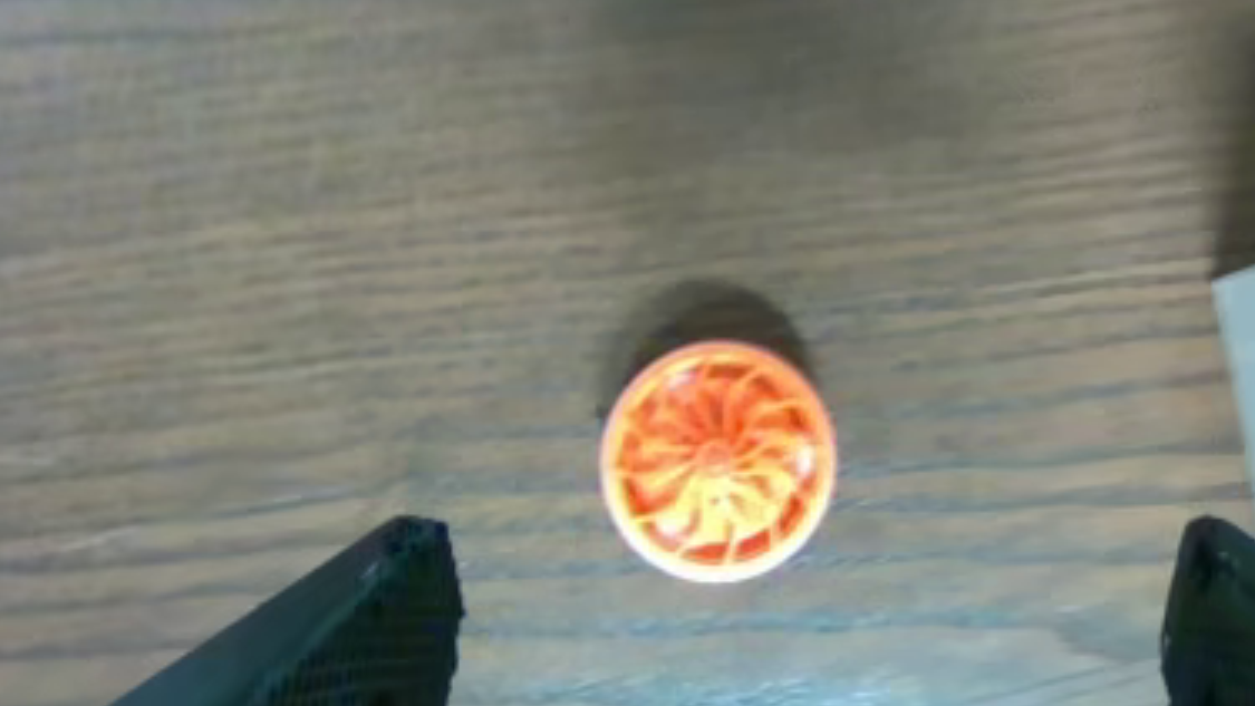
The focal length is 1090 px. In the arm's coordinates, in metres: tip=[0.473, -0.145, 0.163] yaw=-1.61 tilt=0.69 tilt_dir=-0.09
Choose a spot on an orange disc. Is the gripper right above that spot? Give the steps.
Orange disc: at (721, 436)
Where the gripper would land: (753, 502)
Offset right in the picture ≈ -0.008 m
Offset up in the picture ≈ 0.015 m
Picture right, in the arm's axes = (cos(yaw), sin(yaw)) = (cos(-1.61), sin(-1.61)) = (-0.039, -0.999)
Picture up, in the arm's axes = (-sin(yaw), cos(yaw)) = (0.999, -0.039)
Move = offset right · picture right + offset up · picture up = -0.008 · (-0.039, -0.999) + 0.015 · (0.999, -0.039) = (0.015, 0.007) m
Target = tip + move = (0.473, -0.145) + (0.015, 0.007) = (0.488, -0.138) m
Length of the move = √(0.015² + 0.007²) = 0.017 m
Lined up (within 0.02 m)? 0.017 < 0.02, so yes
